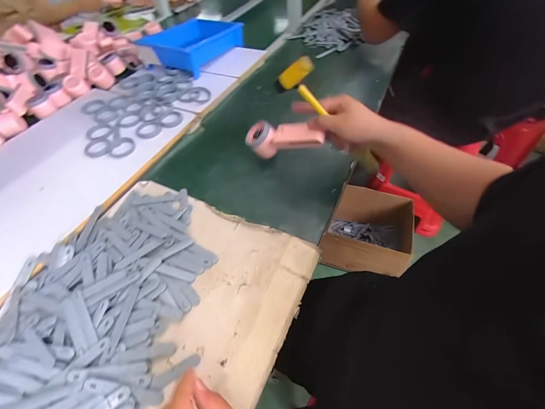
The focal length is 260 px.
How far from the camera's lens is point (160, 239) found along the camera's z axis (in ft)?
1.469

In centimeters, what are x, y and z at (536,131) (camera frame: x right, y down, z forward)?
(110.0, -30.3, 107.7)

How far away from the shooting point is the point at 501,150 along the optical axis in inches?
44.62

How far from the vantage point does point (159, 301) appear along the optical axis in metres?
0.389

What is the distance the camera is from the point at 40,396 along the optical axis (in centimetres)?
32.0

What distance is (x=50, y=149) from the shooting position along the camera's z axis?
24.50 inches

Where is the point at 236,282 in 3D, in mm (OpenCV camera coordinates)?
(-57, 124, 411)

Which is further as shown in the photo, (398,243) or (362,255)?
(398,243)

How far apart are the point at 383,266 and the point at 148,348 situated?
91.1cm

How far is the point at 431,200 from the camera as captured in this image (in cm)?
46.5

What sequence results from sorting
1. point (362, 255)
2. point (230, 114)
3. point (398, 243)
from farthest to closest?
point (398, 243) > point (362, 255) > point (230, 114)

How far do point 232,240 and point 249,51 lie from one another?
2.343 feet

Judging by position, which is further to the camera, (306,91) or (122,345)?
(306,91)

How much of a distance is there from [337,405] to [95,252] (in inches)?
21.14

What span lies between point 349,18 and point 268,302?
1061 mm

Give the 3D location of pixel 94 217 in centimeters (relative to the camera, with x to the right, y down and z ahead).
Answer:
(-33.6, 2.5, 48.8)

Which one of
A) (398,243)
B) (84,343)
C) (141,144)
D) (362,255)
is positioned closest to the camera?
(84,343)

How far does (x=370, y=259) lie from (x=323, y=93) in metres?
0.643

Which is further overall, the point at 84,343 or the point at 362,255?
the point at 362,255

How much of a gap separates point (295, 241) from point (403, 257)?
2.287 feet

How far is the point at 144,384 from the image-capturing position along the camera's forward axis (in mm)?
328

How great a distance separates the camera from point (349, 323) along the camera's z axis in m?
0.566

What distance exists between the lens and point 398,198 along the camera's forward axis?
1083 millimetres
